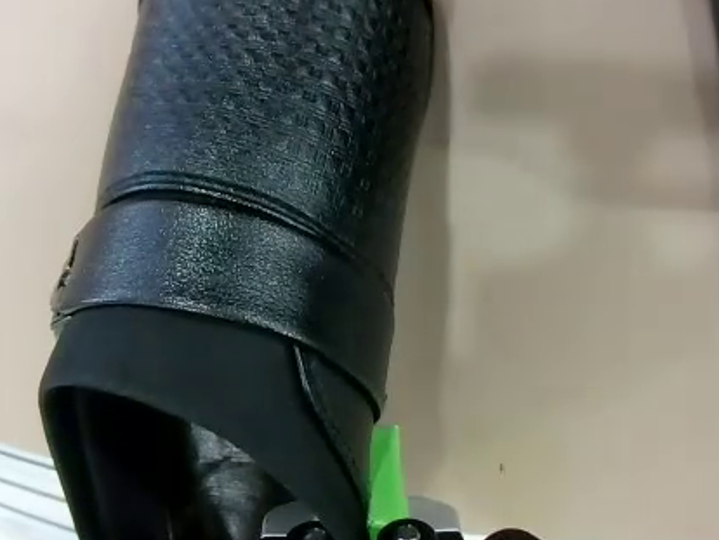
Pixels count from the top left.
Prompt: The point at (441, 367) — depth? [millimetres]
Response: 203

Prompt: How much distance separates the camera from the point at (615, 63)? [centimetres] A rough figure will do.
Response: 17

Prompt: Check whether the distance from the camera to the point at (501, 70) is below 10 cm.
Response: no

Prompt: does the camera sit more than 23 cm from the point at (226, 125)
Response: no

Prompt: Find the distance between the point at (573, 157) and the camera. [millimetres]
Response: 178

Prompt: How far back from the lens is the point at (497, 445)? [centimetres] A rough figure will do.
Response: 20

